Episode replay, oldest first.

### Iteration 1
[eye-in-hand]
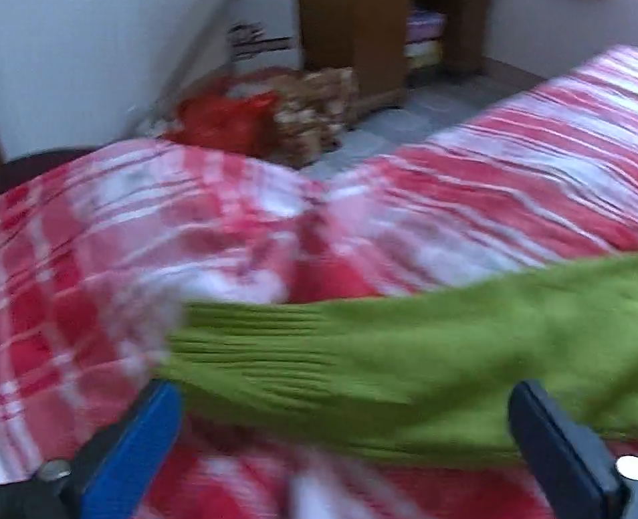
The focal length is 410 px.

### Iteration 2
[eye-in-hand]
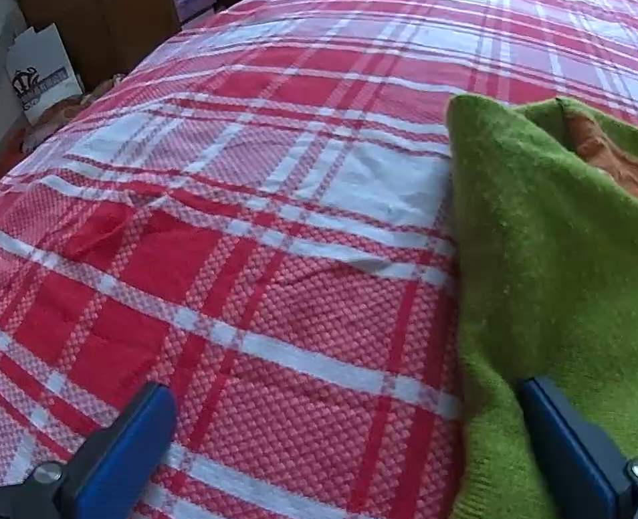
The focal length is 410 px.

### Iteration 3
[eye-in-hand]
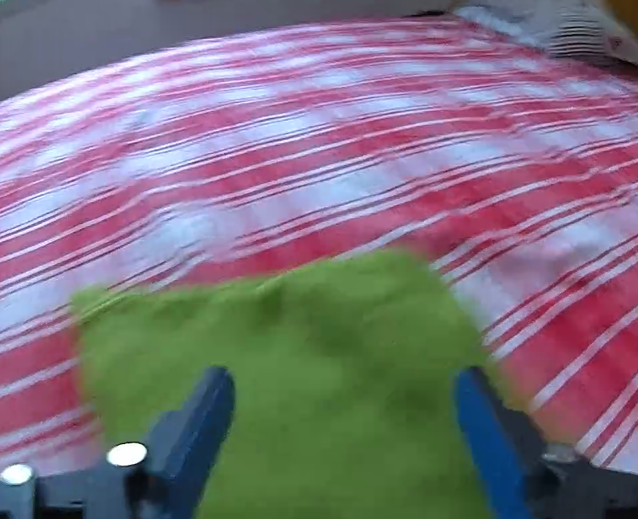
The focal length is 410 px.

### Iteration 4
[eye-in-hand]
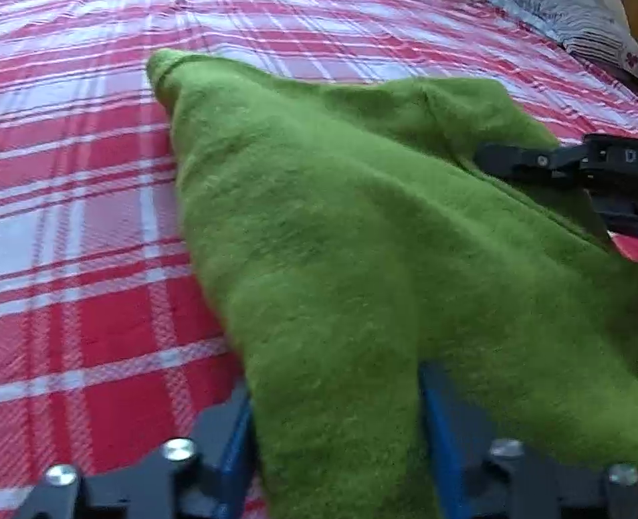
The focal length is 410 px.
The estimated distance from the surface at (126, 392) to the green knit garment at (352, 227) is 10.3 centimetres.
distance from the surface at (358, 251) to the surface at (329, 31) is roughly 44.4 centimetres
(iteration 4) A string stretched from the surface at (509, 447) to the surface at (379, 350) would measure 4.5 centimetres.
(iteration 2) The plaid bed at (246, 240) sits 14.7 centimetres from the camera.
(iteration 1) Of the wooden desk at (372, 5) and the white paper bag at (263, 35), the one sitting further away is the white paper bag.
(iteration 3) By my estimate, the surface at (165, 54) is 98.1 centimetres from the camera.
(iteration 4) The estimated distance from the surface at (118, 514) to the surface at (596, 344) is 18.0 centimetres.
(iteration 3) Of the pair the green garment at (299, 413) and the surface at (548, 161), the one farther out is the surface at (548, 161).
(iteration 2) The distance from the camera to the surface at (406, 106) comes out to 19.5 centimetres.
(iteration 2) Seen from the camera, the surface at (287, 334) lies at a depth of 12.2 centimetres.
